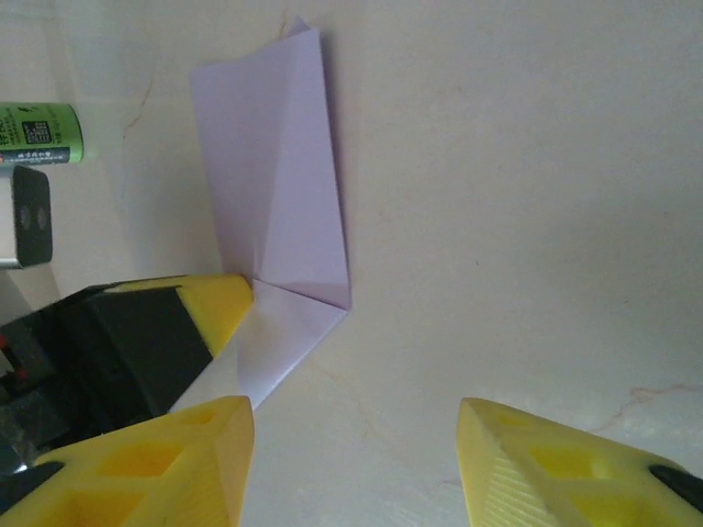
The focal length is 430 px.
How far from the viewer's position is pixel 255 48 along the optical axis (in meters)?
0.17

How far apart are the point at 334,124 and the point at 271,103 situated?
0.123 feet

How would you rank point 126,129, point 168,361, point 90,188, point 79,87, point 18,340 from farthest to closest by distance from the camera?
1. point 90,188
2. point 79,87
3. point 126,129
4. point 168,361
5. point 18,340

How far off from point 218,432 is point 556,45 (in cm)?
11.0

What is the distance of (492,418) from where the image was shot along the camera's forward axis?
80mm

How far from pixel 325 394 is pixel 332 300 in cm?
5.0

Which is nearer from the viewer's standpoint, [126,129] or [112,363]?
[112,363]

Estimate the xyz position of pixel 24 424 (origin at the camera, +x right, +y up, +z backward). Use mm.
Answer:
(-114, -56, -149)

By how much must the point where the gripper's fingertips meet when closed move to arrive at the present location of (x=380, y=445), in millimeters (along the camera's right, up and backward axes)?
(12, -43, -88)

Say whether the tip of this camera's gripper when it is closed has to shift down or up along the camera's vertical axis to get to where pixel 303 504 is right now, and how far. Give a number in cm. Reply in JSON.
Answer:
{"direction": "down", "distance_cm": 10.4}

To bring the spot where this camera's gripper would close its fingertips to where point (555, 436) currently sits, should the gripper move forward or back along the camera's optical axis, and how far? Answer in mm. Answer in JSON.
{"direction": "back", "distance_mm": 21}

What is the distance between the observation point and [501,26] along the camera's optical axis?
107 millimetres

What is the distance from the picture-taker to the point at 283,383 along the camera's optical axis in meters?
0.23

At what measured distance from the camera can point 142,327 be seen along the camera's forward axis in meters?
0.18

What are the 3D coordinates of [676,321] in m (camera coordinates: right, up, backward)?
(0.074, -0.013, -0.096)

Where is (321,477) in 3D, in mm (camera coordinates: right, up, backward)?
(-15, -111, -223)

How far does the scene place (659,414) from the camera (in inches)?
4.06

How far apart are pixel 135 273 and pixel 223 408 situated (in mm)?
306

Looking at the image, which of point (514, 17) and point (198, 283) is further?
point (198, 283)

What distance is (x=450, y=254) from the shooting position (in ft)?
0.44

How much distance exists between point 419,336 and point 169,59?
0.636 feet

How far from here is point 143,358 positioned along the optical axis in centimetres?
17.6

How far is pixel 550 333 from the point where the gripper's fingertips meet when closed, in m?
0.06

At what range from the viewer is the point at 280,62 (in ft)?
0.55

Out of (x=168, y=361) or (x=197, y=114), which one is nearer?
(x=168, y=361)

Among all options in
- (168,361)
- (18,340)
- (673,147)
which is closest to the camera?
(673,147)

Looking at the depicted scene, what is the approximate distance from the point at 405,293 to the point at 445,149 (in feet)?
0.17
